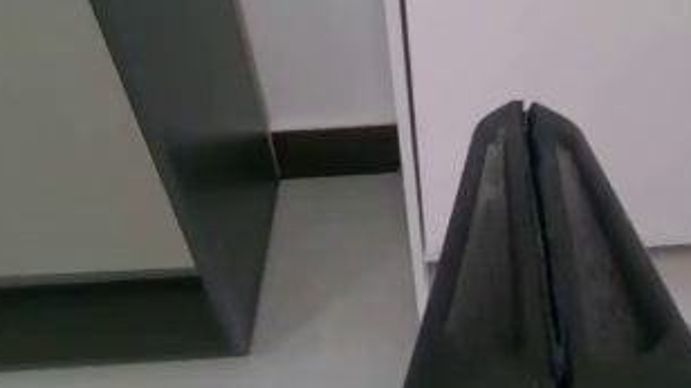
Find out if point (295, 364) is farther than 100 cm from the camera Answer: nope
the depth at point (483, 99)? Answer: roughly 47.1 cm
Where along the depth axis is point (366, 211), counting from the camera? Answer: roughly 78.7 cm
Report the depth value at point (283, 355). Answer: roughly 68.2 cm
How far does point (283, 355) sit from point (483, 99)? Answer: roughly 32.7 cm
